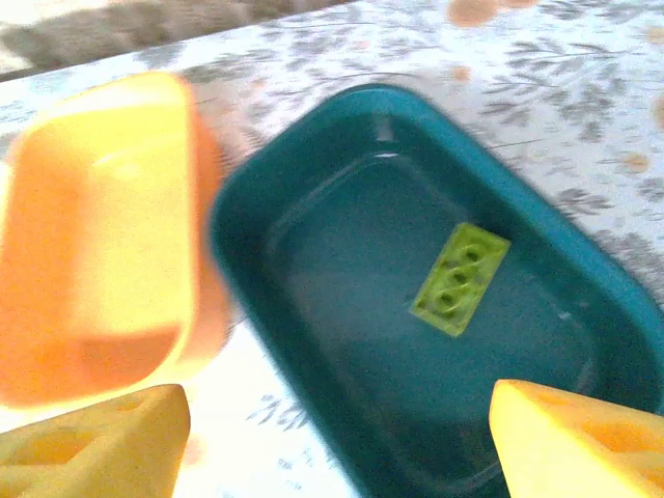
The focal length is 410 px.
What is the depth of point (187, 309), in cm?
23.6
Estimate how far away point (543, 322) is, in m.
0.244
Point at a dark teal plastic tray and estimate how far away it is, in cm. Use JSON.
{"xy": [335, 222], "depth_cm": 30.1}
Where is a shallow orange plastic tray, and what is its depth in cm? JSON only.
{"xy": [114, 305], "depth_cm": 32.5}
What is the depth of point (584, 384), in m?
0.227
